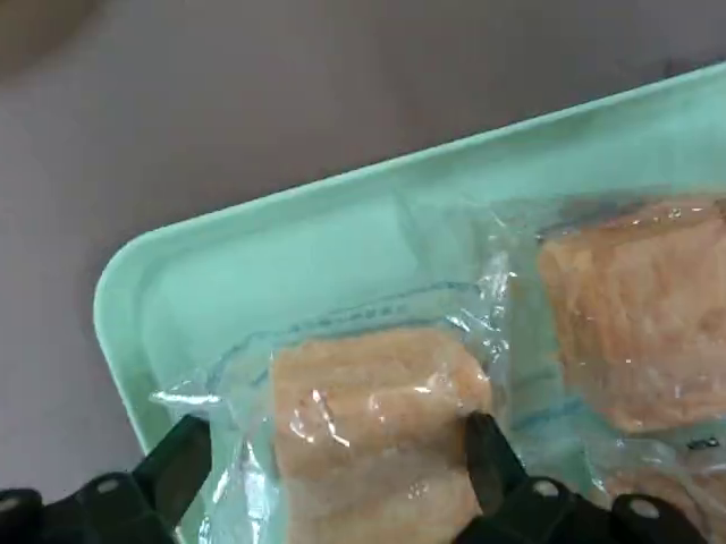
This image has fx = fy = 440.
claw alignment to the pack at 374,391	Right: 1.2cm; up: 1.7cm
